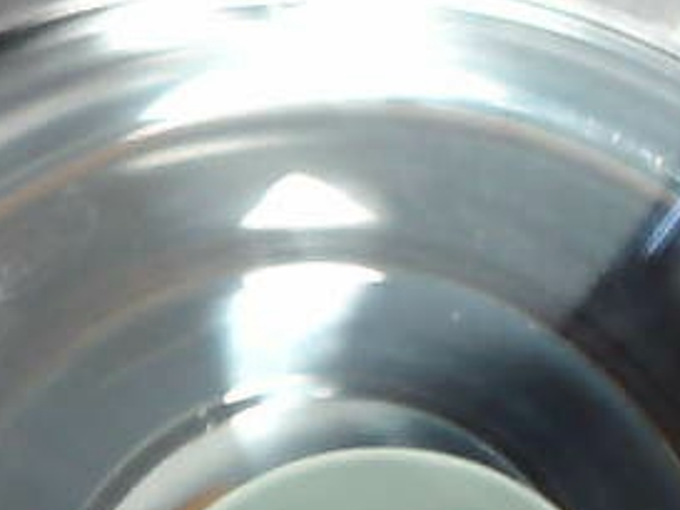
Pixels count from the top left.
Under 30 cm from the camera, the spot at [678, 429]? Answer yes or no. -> Yes
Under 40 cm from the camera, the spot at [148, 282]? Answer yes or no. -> Yes
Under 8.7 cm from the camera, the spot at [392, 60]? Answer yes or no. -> No
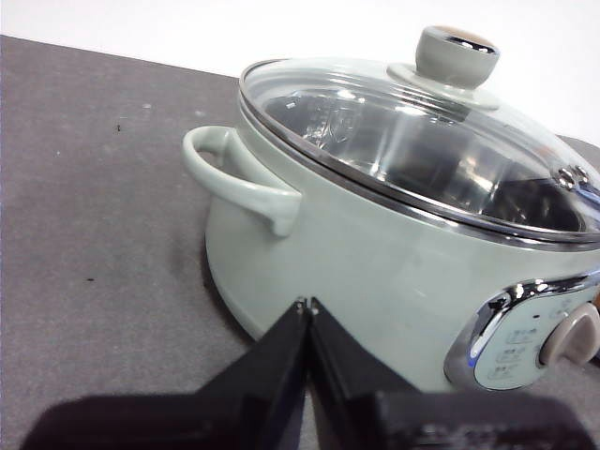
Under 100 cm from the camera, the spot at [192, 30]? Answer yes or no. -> Yes
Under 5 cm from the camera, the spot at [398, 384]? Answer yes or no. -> No
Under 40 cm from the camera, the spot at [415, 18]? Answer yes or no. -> No
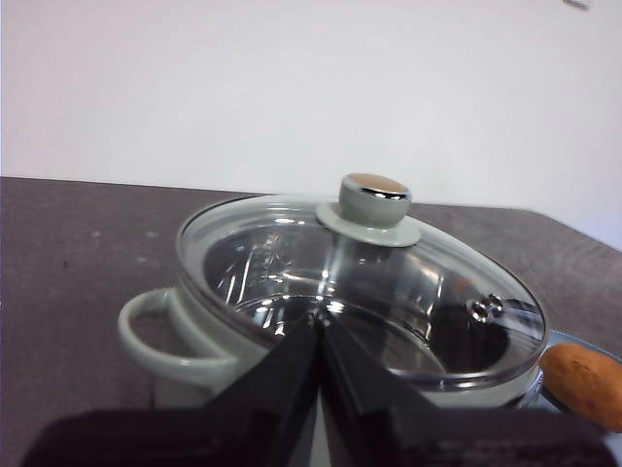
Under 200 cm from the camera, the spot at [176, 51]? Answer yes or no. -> Yes
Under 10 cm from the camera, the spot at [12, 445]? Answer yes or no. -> No
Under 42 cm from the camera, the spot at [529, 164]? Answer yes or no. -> No
